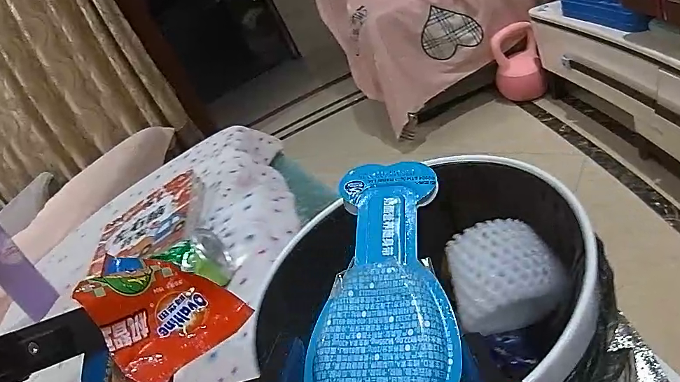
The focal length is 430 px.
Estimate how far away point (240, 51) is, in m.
3.245
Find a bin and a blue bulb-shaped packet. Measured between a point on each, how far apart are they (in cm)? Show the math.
Bin: at (583, 307), depth ≈ 16.0 cm
Blue bulb-shaped packet: at (385, 312), depth ≈ 11.6 cm
Gap in the image plane ≈ 8.3 cm
Depth gap = 16.0 − 11.6 = 4.4 cm
Total distance = √(gap in the image plane² + depth gap²) = √(8.3² + 4.4²) = 9.4 cm
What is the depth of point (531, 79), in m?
1.269
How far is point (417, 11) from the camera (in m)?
1.209
